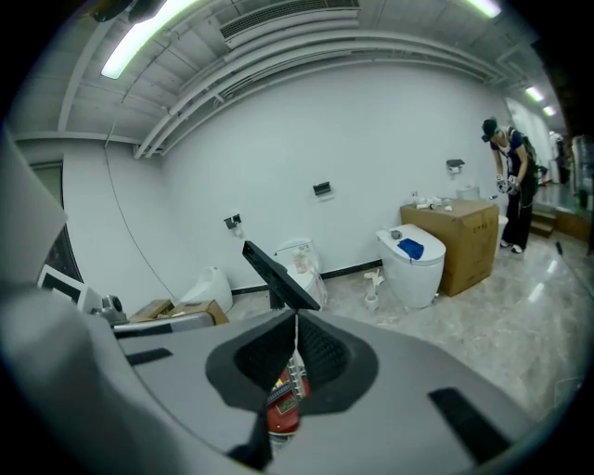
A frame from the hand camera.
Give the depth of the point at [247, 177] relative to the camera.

That's 145 centimetres.

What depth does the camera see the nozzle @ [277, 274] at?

About 30 centimetres from the camera.

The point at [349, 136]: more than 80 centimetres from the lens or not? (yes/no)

yes

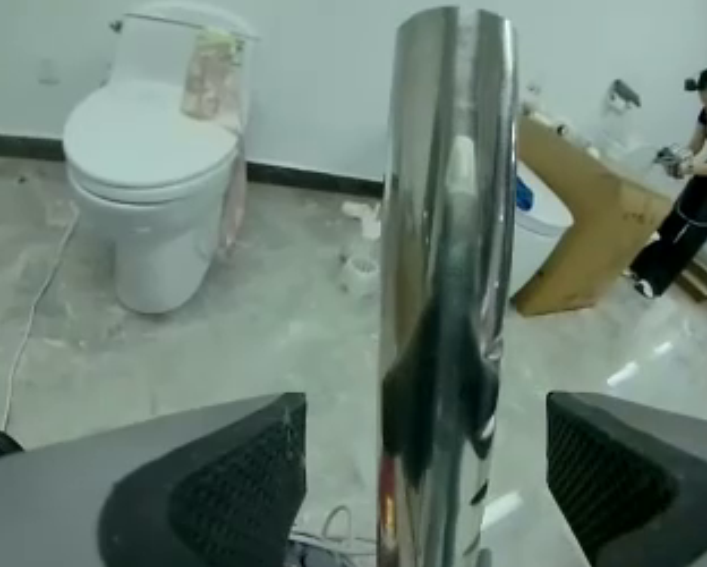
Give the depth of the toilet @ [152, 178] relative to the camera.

That's 50 centimetres.

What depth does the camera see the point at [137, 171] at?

About 49 centimetres from the camera.

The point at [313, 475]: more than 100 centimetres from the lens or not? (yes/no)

no

